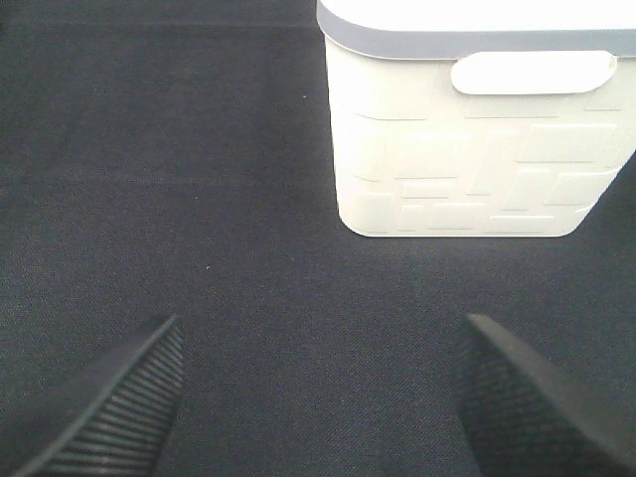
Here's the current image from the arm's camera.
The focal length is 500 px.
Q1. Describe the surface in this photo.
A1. Dark, creased fabric.

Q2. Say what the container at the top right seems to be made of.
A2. It seems to be made of molded plastic.

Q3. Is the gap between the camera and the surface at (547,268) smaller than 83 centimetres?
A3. yes

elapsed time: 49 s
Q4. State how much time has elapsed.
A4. 49 seconds have elapsed.

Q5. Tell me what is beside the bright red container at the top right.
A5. That container is white, not red.

